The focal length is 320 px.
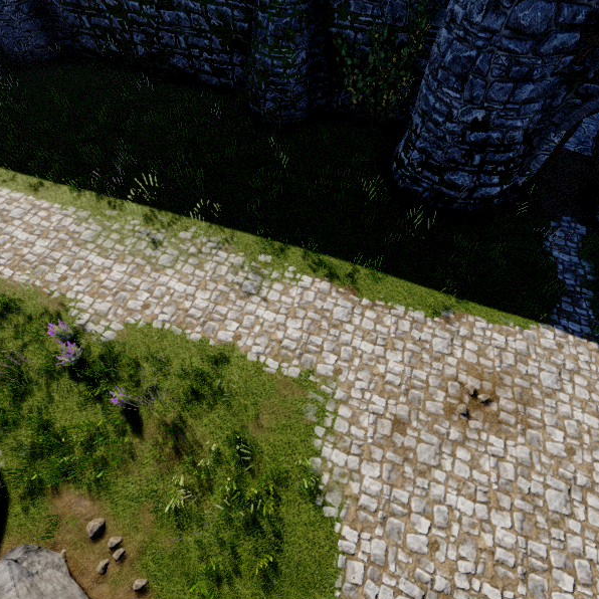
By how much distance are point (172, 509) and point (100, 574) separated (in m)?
1.67

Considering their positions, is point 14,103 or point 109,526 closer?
point 109,526

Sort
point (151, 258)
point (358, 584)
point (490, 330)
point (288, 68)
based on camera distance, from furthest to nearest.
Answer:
point (288, 68), point (151, 258), point (490, 330), point (358, 584)

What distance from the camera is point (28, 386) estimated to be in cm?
777

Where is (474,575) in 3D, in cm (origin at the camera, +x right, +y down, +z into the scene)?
(338, 533, 623)

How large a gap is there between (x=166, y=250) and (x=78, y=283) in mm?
2575

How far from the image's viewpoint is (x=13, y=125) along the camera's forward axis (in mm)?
13199

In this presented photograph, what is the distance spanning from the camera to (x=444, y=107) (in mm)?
9299

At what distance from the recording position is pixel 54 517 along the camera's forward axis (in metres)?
6.51

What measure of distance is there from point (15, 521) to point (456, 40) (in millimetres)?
14915

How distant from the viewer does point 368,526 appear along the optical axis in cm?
657

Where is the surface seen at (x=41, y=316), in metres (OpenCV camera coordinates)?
(-6.98, 0.45, 8.74)

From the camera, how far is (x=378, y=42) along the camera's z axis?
11695 mm

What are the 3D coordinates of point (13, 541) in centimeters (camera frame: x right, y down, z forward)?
(-555, 469, 628)

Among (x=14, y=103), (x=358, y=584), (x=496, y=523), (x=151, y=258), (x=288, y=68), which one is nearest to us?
(x=358, y=584)

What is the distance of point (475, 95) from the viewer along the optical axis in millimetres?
8587

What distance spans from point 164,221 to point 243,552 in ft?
30.6

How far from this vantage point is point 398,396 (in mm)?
7889

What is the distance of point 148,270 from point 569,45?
12.4 meters

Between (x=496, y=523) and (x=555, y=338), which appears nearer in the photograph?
(x=496, y=523)

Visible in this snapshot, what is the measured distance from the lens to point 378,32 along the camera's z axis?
457 inches

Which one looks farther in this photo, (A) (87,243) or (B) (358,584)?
(A) (87,243)

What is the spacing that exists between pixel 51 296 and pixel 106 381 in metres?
3.34
